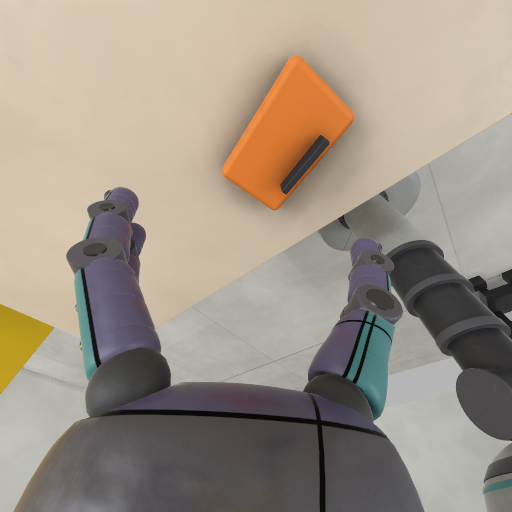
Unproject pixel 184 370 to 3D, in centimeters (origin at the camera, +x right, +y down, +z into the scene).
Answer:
(-71.9, 115.2, 223.5)

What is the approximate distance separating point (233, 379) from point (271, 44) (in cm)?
264.6

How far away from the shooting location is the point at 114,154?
28.5 centimetres

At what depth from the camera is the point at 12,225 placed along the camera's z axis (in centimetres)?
34.9

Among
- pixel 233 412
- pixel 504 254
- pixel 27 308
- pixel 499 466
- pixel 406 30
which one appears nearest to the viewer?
pixel 233 412

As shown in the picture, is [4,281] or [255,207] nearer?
[255,207]

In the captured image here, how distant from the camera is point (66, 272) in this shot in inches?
16.19

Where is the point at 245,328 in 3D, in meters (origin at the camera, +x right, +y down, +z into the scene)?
(-0.085, 0.585, 1.792)

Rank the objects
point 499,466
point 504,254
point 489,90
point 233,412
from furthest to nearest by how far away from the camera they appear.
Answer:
point 504,254 → point 499,466 → point 489,90 → point 233,412

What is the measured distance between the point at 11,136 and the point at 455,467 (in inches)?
150.74

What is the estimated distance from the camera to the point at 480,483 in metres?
2.11

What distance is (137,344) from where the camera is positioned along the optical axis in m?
0.04

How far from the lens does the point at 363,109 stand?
257 mm

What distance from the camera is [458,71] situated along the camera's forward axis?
9.30 inches

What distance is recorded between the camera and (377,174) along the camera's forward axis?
0.994 feet

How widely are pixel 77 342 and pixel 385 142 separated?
8.241 ft

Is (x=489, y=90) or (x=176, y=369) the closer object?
(x=489, y=90)

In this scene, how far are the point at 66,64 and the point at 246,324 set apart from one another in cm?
170.2

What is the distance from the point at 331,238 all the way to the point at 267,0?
81.8 cm

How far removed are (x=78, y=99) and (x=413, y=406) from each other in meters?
3.87

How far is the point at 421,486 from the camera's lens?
7.615ft

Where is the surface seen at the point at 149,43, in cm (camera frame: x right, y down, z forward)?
(-10.6, -21.2, 22.2)

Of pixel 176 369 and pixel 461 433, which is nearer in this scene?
pixel 176 369
